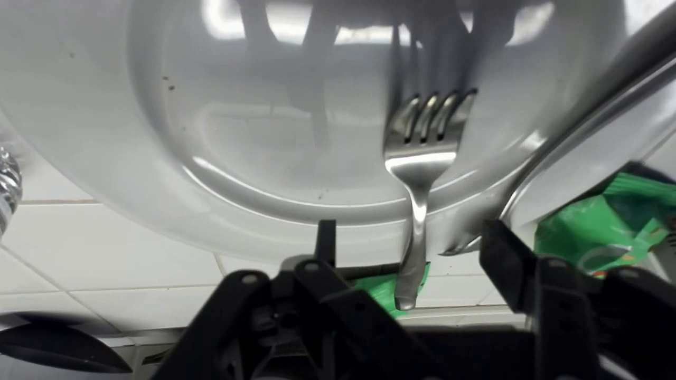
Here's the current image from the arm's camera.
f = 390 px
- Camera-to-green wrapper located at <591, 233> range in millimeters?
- Looks like 209 mm.
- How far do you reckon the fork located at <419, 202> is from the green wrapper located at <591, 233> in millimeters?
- About 106 mm.
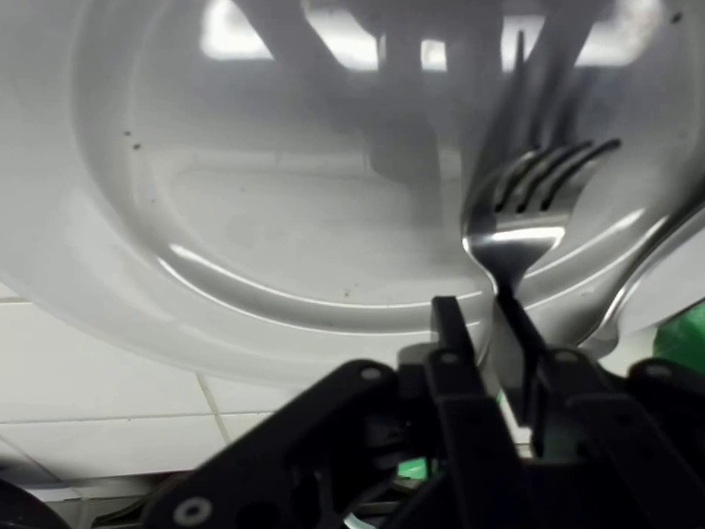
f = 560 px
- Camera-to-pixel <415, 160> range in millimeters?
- Looks like 139 mm.
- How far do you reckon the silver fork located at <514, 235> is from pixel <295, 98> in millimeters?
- About 65 mm.
